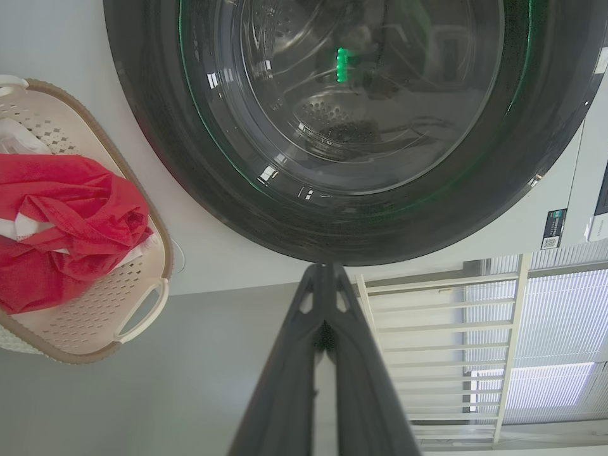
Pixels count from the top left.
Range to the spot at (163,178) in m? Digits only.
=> 0.475
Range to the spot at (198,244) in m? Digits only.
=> 0.536
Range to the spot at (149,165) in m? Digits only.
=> 0.467
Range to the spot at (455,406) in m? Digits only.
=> 2.000
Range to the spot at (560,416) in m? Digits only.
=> 1.854
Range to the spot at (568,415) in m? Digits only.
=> 1.829
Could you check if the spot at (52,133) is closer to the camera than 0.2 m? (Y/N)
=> N
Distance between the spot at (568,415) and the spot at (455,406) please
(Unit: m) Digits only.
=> 0.739
